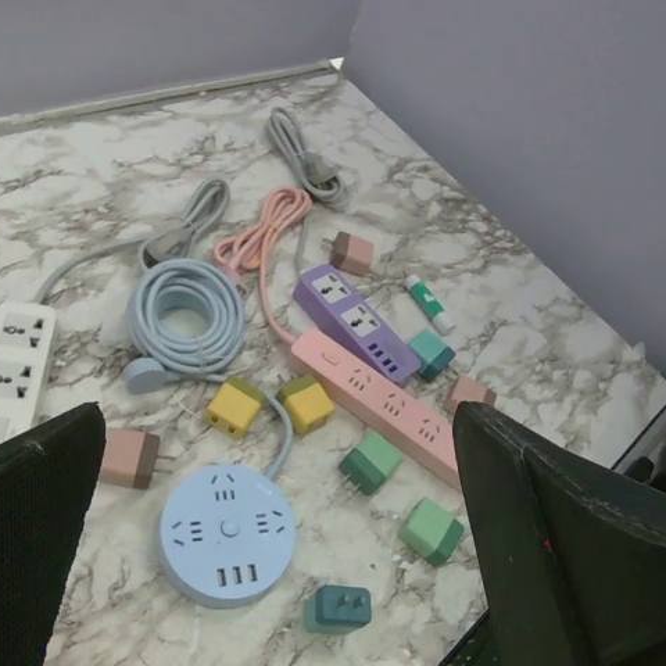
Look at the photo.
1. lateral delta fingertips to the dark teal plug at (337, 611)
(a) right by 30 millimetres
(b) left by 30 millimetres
a
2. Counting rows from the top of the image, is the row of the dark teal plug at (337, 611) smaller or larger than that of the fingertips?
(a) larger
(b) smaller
a
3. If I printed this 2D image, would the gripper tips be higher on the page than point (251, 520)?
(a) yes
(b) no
a
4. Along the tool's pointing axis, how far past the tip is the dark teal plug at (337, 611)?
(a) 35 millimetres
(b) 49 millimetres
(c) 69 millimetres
b
